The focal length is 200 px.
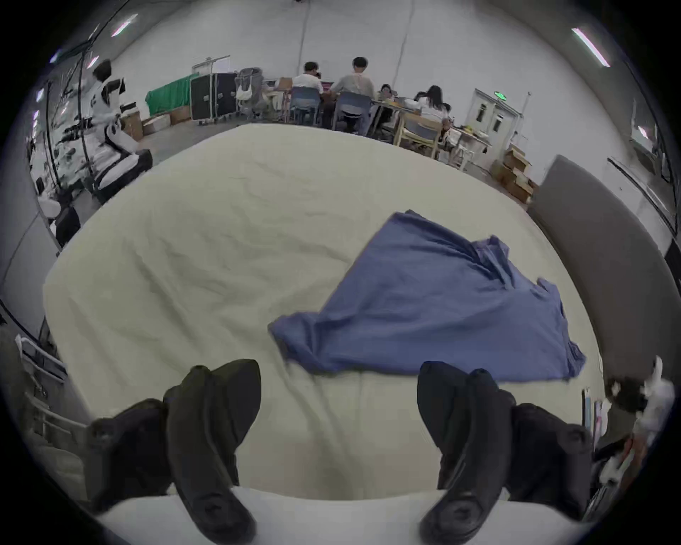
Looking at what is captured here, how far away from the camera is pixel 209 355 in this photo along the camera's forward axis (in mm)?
195

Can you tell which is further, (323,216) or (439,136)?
(439,136)

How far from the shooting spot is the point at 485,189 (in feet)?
2.93

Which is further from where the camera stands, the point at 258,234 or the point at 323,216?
the point at 323,216

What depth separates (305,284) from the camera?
289 millimetres

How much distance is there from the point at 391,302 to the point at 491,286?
248 millimetres

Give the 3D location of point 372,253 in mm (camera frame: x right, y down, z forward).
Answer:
(55, -36, 351)

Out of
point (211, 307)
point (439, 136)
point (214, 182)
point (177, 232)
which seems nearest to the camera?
point (211, 307)

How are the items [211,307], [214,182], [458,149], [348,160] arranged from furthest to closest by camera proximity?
[458,149] > [348,160] > [214,182] > [211,307]

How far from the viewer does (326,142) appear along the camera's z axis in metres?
0.80

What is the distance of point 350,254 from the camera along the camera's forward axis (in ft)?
1.13

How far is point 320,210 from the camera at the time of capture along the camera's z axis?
0.41 metres

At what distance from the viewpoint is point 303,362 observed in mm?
218

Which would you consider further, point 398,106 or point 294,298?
point 398,106

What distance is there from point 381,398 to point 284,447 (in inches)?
4.86

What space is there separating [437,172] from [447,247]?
0.64 metres

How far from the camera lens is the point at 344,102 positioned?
2.07m

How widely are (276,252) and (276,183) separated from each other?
250 millimetres

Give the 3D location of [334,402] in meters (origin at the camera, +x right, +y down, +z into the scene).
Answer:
(-0.007, 0.144, 0.196)

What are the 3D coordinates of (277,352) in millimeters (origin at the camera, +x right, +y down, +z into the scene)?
(-75, 93, 220)

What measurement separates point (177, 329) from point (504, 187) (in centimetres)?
616.0

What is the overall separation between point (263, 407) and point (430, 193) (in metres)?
0.71

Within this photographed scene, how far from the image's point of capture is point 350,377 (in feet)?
0.71
